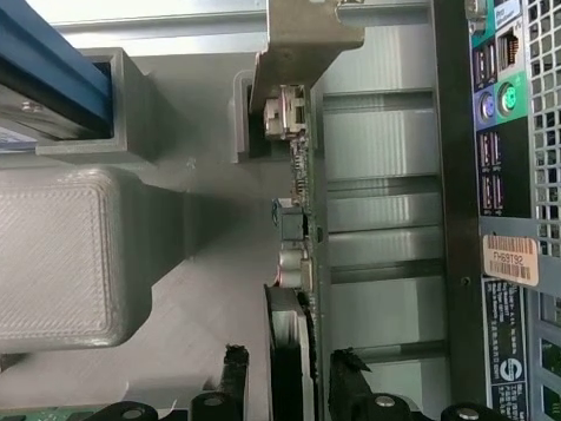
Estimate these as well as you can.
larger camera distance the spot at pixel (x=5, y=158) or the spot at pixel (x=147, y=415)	the spot at pixel (x=5, y=158)
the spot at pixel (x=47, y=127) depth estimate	149 millimetres
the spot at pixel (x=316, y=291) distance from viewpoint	135 millimetres
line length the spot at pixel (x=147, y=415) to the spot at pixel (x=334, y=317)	136 millimetres
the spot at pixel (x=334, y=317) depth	220 millimetres
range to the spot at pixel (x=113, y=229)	70 millimetres
